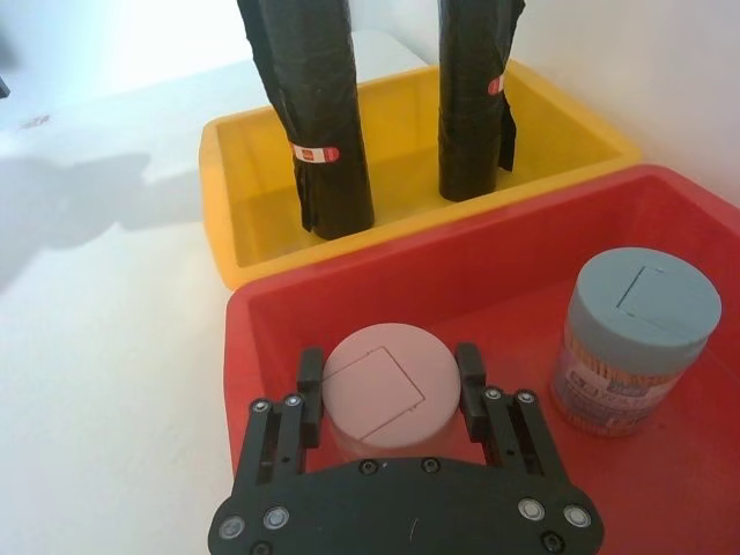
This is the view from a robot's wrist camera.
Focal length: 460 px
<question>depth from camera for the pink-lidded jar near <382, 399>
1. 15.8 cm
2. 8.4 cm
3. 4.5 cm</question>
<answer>1</answer>
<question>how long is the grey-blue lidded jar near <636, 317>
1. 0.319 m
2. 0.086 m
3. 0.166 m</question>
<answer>2</answer>
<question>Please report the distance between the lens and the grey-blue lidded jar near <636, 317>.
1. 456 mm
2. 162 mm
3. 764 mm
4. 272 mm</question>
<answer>2</answer>
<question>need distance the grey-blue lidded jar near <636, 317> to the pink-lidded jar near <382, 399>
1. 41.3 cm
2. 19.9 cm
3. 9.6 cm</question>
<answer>3</answer>
